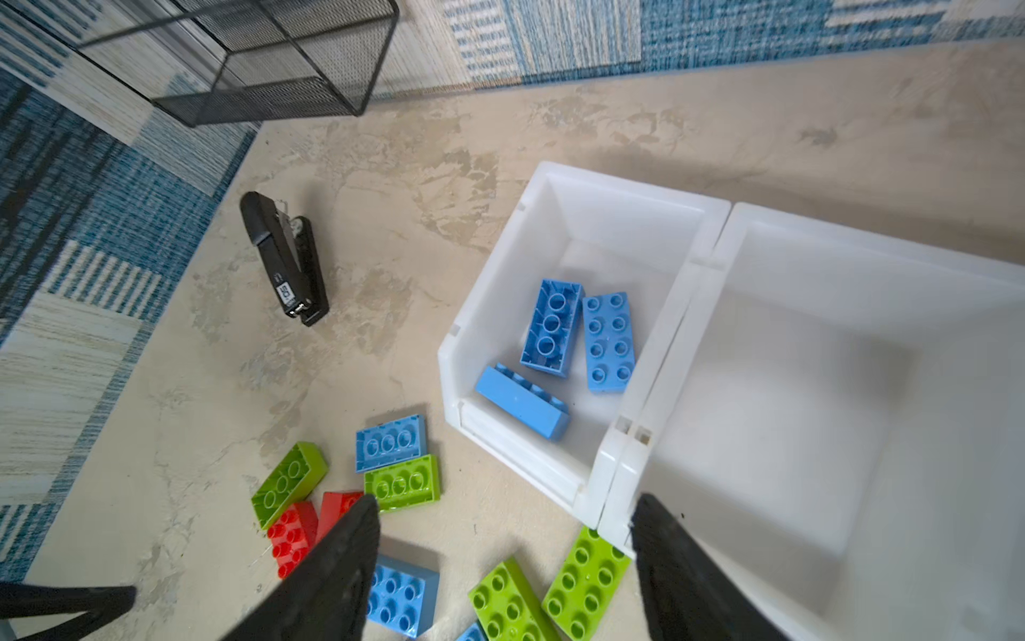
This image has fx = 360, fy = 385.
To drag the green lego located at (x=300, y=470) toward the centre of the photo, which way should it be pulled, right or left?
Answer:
Right.
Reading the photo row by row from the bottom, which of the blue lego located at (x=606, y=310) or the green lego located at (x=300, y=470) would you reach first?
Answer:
The green lego.
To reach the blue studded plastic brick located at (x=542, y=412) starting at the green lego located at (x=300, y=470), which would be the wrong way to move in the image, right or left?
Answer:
Left.
